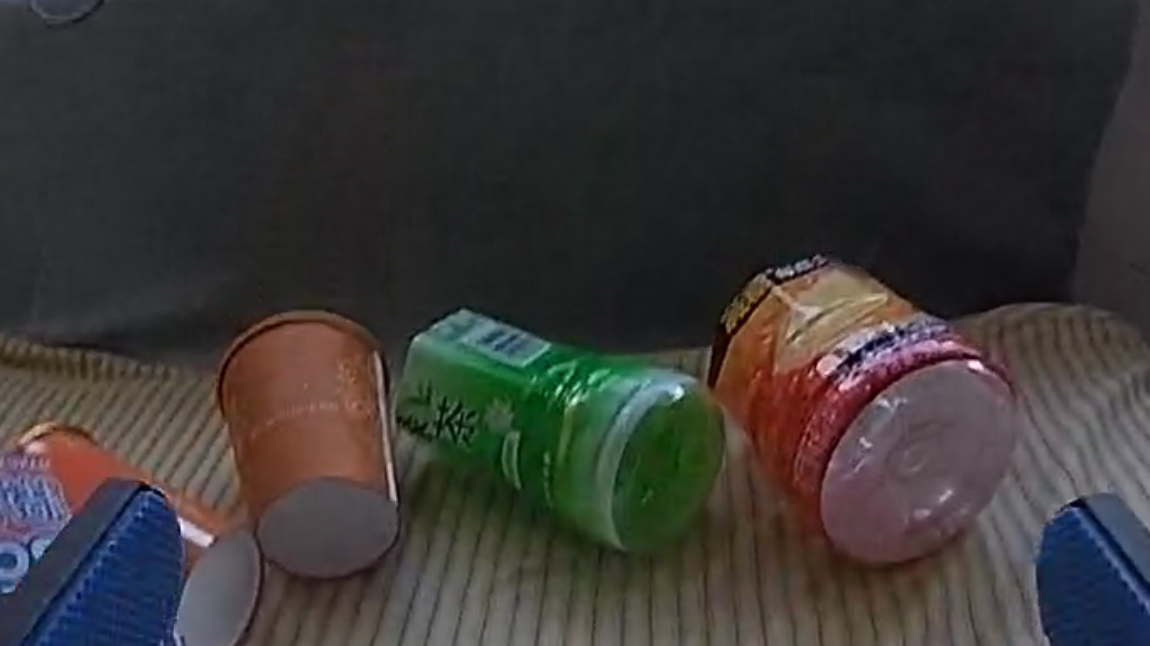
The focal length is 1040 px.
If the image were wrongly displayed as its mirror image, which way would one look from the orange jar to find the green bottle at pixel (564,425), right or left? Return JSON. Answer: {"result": "right"}
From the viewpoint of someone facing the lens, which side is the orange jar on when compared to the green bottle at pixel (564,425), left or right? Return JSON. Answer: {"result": "left"}
